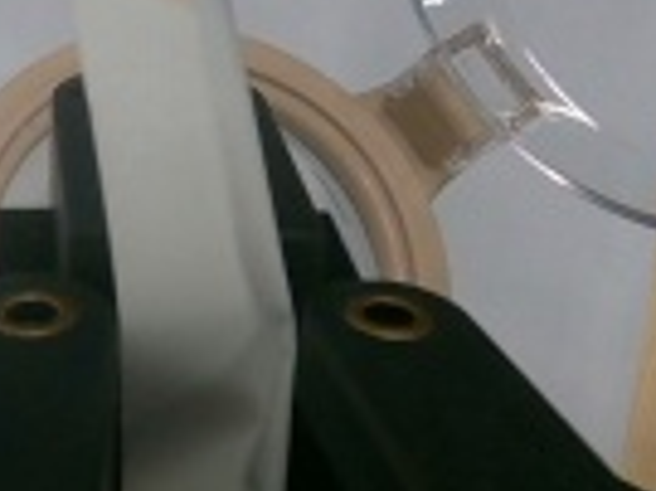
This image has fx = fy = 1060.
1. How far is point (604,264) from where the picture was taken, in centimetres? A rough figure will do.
The camera is 30 cm from point (604,264).
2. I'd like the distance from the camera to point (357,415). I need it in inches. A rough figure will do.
Around 3 in.
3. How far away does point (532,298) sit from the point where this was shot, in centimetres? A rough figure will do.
It's 29 cm away.
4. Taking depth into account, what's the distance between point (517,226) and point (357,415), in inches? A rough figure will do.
Best guess: 9 in.
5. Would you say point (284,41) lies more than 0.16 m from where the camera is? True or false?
true
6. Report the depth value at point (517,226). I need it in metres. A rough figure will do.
That's 0.29 m.
